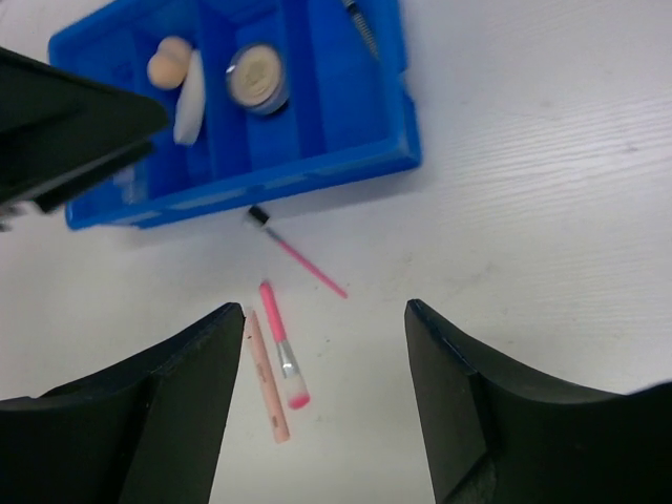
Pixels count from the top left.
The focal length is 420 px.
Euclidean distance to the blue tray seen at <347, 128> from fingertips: 255 millimeters
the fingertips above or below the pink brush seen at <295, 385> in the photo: above
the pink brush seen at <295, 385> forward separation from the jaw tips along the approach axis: 77 millimeters
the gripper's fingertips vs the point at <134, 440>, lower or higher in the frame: higher
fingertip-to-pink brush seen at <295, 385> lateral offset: left: 35 millimeters
